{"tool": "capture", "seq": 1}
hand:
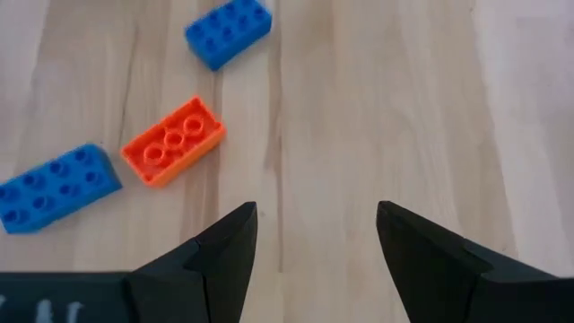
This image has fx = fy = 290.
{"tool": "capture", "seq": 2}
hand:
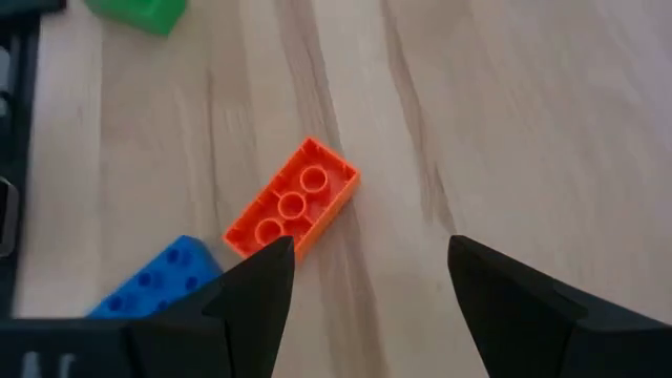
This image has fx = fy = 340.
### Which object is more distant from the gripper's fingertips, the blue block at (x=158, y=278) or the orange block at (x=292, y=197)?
the blue block

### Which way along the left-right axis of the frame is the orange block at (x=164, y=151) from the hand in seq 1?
left

